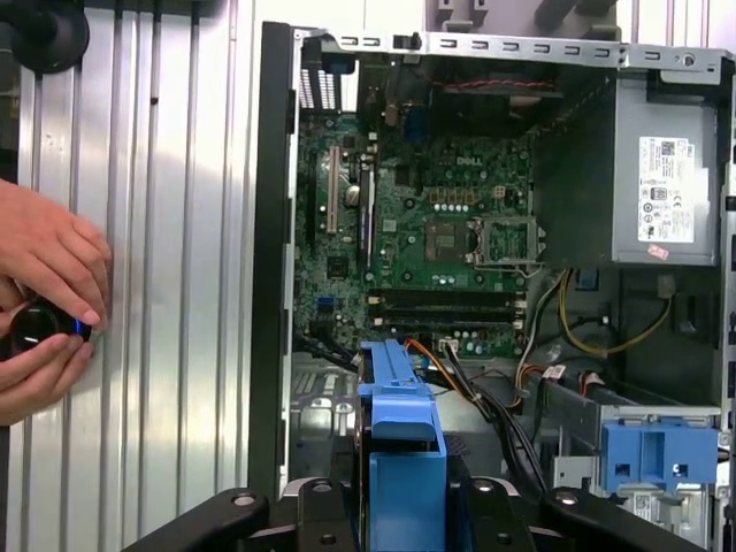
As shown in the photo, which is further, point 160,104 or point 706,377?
point 160,104

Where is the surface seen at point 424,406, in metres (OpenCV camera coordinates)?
(0.017, 0.035, 0.129)

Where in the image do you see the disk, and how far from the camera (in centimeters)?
(403,455), 12.4 centimeters

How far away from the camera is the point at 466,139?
1.566 ft

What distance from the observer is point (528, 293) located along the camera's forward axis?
484mm

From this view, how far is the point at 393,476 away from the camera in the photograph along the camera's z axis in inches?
4.87

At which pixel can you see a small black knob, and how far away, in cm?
[35, 328], 42.3 cm

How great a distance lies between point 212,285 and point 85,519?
0.280 m

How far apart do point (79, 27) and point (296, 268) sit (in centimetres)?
34.3

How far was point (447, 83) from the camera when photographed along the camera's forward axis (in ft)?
1.090

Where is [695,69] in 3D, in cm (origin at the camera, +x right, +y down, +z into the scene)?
(23.8, -15.2, 32.5)

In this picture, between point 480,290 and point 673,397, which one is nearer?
point 673,397

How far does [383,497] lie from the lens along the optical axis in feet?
0.404

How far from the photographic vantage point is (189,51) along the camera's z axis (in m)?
0.483

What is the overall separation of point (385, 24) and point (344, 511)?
509 mm

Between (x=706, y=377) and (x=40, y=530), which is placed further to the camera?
(x=40, y=530)

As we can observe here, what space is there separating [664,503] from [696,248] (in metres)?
0.189

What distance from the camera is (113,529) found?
476mm

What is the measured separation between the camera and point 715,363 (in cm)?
33.6
